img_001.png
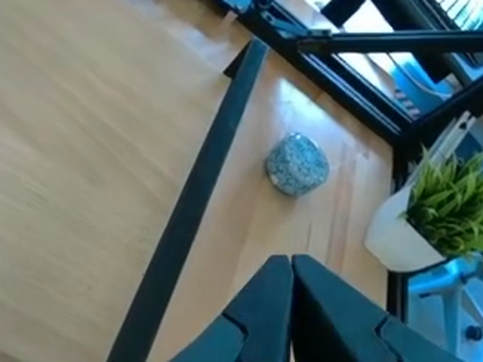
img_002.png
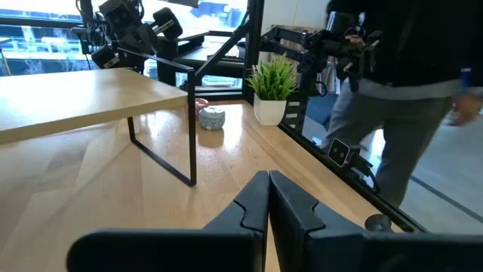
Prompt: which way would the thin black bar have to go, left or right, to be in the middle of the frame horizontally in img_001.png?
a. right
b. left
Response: a. right

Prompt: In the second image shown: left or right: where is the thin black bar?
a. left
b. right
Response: b. right

